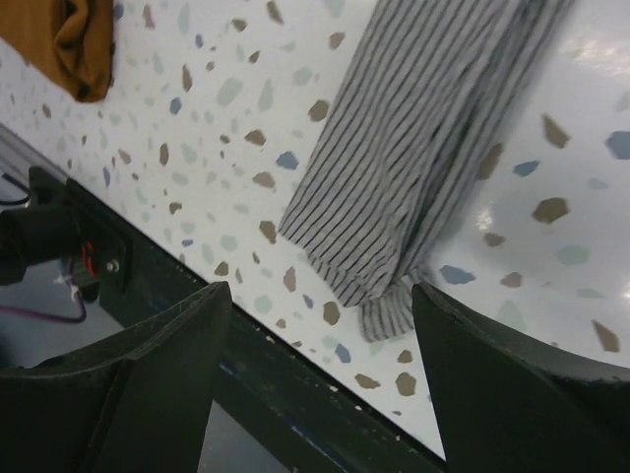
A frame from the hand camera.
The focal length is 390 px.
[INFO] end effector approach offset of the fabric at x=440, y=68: 0.112 metres
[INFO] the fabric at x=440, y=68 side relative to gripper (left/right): right
